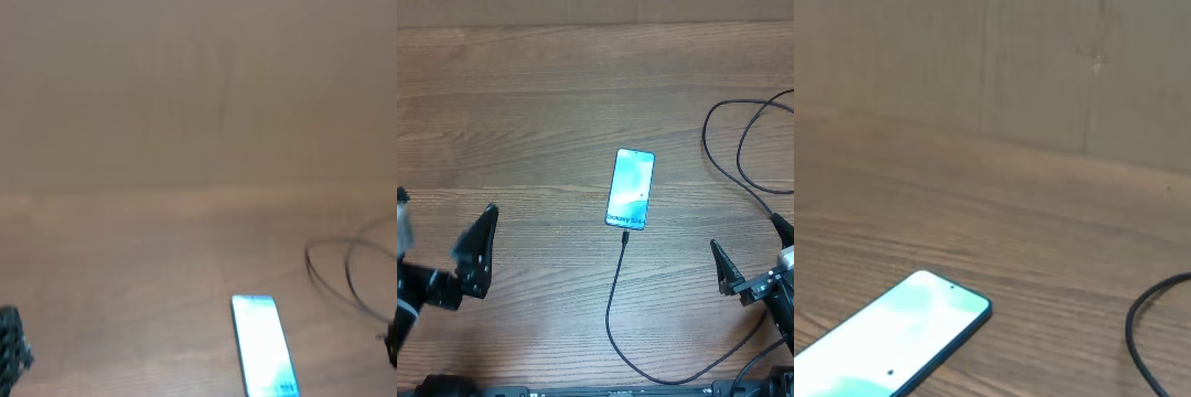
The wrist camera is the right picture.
Question: What's the distance from my viewpoint to the brown cardboard wall at [1153, 21] (inches)? Roughly is fine. Leave out the unit.
Answer: 22

Question: Depth of pixel [1068, 252] from the viewer (inches)? Roughly is fine. Leave out the unit.
Answer: 18

Question: Distance of pixel [879, 252] from the lens (inches)? Roughly is fine. Leave out the unit.
Answer: 18

Question: i need the depth for pixel [1141, 384]
Give it in inches. Roughly is fine. Leave out the unit.
Answer: 13

Question: Tell me the distance from the camera to pixel [1089, 383]. Give it in inches. Roughly is fine. Leave out the unit.
Answer: 13

